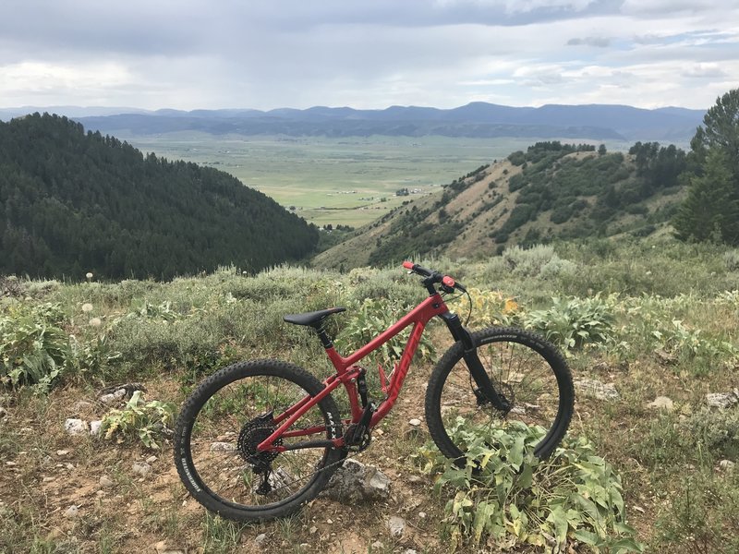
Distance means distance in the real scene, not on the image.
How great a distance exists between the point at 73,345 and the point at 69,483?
83.8 inches

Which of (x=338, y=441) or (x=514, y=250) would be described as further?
(x=514, y=250)

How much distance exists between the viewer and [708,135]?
173 ft

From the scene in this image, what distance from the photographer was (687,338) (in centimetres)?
597

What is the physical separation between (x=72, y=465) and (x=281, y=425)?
6.12ft

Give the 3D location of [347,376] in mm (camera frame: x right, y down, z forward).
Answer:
(-150, 684, 3338)

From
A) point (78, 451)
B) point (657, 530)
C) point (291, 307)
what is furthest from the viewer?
point (291, 307)

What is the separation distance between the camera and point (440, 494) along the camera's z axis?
3527 mm

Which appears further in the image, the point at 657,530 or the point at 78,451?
the point at 78,451

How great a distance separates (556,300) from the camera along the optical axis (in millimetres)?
6691

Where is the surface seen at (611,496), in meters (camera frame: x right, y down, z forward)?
(1.63, 1.48, 3.26)

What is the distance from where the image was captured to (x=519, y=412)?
429cm

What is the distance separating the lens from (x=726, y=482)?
11.5 feet

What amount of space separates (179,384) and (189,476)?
2.01 metres

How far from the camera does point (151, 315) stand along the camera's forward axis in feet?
22.2

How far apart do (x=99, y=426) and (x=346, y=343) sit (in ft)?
8.75

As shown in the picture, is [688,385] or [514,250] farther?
[514,250]

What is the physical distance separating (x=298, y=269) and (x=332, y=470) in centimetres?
856

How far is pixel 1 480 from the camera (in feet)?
11.7

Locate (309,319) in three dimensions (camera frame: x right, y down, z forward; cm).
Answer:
(-40, 29, 322)

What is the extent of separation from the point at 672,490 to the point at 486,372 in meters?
1.62

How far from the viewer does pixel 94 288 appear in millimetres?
8836

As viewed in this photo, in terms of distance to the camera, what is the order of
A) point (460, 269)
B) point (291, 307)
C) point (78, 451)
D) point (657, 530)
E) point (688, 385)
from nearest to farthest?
1. point (657, 530)
2. point (78, 451)
3. point (688, 385)
4. point (291, 307)
5. point (460, 269)
